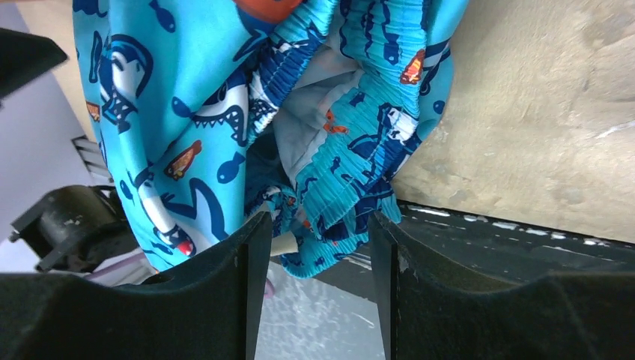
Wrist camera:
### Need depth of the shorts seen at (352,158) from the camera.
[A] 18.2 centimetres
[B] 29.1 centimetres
A

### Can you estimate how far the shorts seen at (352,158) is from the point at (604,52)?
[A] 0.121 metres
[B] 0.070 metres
A

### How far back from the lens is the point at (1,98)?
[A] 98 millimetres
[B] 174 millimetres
B

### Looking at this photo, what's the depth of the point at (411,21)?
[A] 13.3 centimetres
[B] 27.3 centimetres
A

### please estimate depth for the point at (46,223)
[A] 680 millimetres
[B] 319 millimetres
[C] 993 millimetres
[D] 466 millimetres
B

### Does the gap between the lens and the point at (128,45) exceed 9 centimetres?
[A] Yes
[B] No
A

